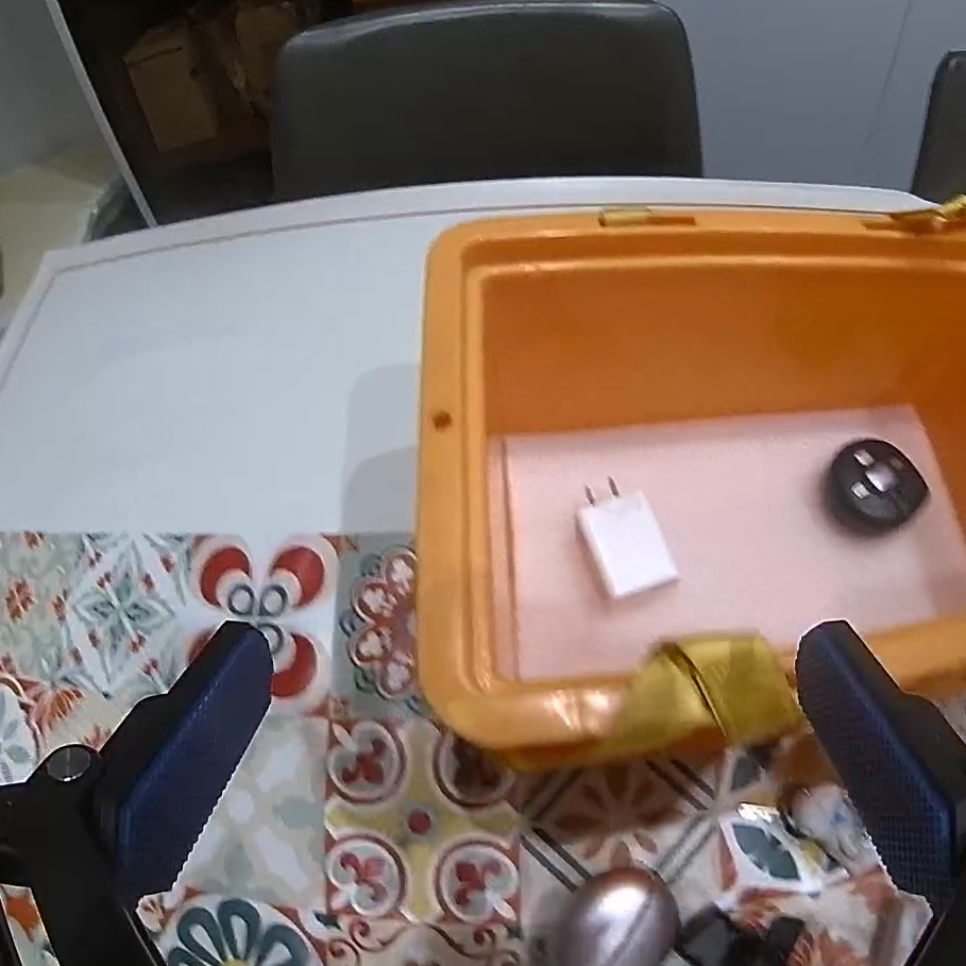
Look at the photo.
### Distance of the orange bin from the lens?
It's roughly 11.1 inches from the lens.

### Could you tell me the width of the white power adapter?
Somewhere near 1.4 inches.

